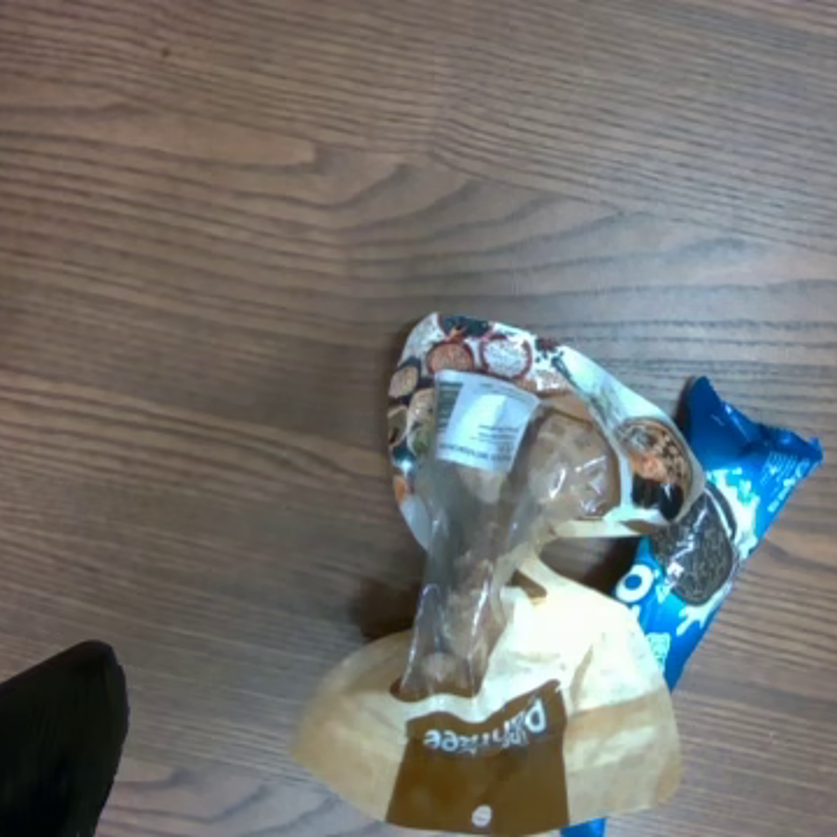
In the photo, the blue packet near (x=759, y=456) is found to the right of the gripper.
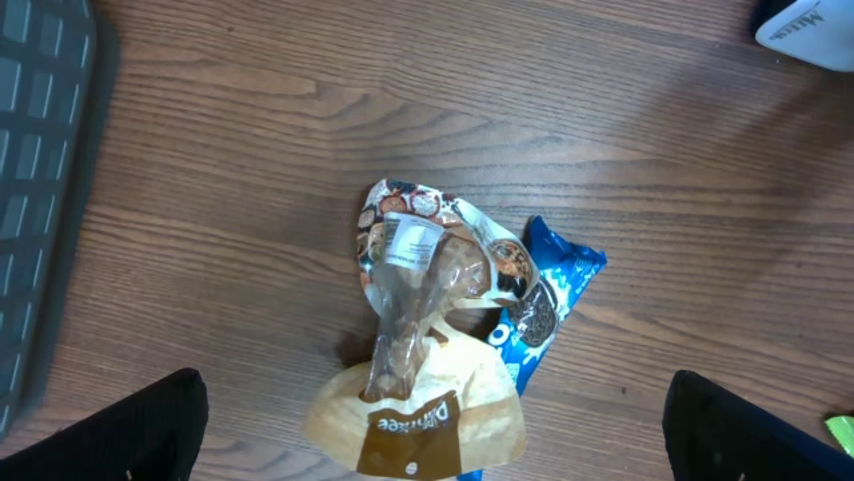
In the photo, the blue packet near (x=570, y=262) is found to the right of the gripper.
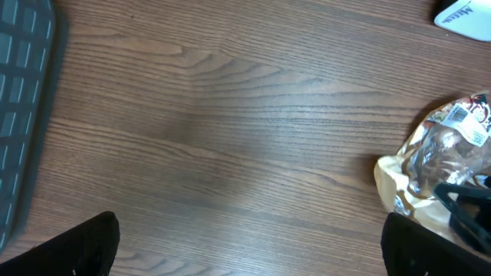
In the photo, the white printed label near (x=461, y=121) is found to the right of the gripper.
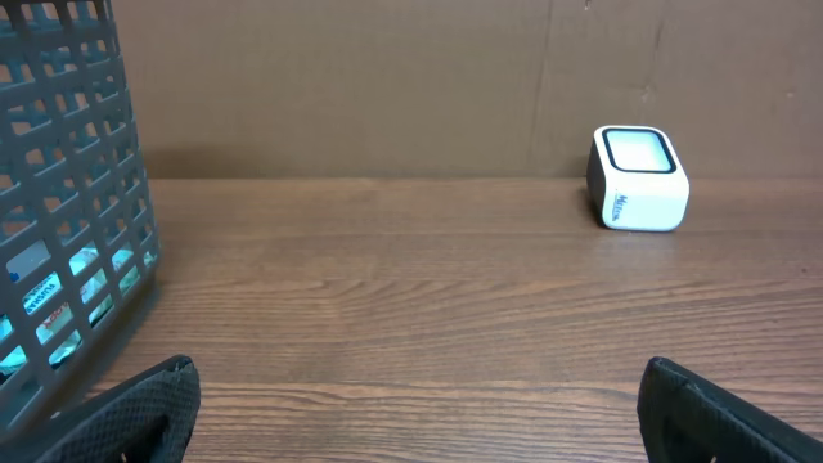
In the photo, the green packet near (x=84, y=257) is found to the left of the gripper.
